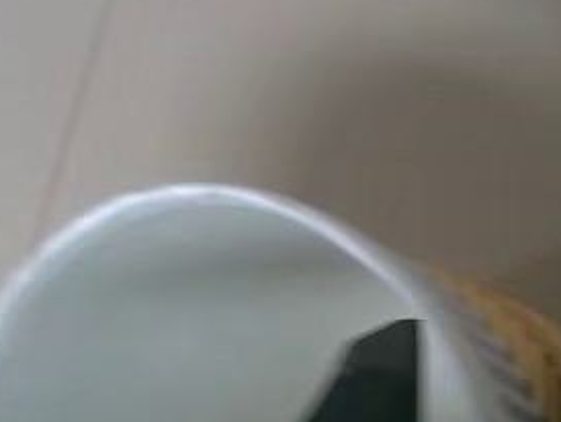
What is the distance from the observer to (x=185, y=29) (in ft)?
0.718

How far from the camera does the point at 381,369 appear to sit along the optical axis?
0.075 m

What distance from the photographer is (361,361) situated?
3.05 inches

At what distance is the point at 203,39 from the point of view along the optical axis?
0.704ft

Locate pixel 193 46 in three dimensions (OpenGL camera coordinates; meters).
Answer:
(-0.021, 0.042, -0.217)

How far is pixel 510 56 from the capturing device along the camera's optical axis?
0.162 m

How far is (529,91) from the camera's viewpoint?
15.9 cm

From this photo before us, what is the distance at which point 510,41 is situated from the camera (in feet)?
0.533

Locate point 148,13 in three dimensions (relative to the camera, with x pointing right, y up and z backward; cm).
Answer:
(-3.4, 5.2, -22.7)

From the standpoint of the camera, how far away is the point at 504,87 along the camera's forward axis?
6.37 inches

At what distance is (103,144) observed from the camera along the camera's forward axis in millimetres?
233
